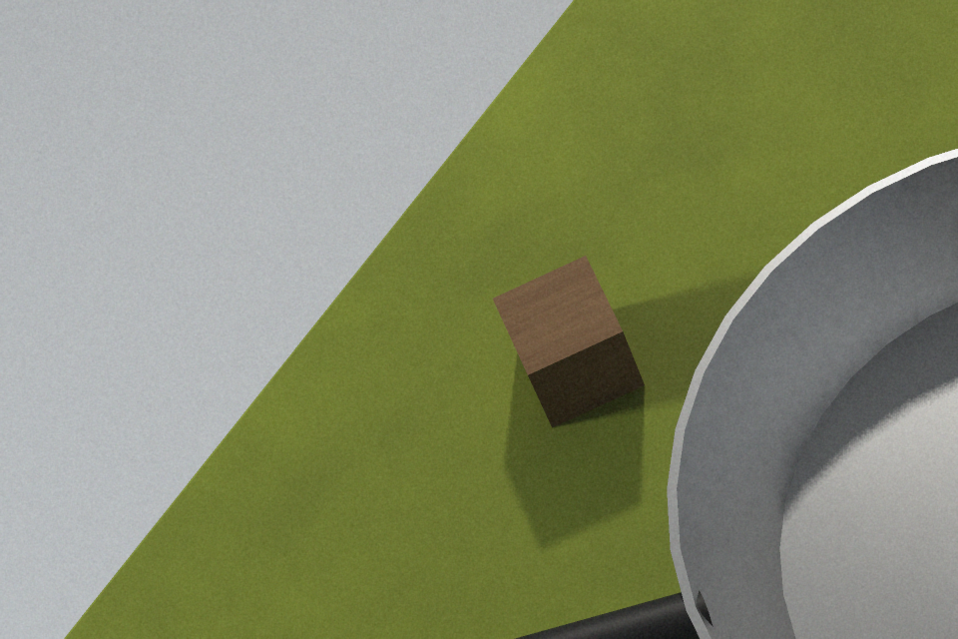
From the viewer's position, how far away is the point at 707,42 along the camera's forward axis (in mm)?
1098

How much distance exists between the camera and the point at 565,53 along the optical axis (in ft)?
3.645

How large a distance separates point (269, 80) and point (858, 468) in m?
1.159

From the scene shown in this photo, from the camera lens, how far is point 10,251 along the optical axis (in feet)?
6.815

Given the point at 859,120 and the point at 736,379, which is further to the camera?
the point at 859,120

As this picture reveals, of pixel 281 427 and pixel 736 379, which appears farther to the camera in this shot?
pixel 281 427

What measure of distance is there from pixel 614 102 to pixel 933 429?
7.05 inches

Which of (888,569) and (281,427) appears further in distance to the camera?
(281,427)

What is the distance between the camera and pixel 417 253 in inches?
42.55

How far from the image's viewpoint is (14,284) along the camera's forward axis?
206.1 centimetres

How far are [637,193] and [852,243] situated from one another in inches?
3.98

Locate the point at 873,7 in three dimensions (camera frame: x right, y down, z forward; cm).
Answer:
(13.5, -10.7, 108.8)

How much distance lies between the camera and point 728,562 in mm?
956

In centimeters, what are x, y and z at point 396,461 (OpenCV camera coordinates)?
(-2.7, 4.6, 103.7)

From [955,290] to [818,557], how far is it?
10.1 cm

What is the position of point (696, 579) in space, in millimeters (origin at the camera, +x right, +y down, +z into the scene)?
(64, 77, 938)

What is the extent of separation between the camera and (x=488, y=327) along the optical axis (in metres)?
1.057

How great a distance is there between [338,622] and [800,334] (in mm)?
172

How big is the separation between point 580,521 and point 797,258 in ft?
0.356

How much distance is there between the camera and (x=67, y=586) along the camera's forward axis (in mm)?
1924

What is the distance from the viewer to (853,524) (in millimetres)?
977
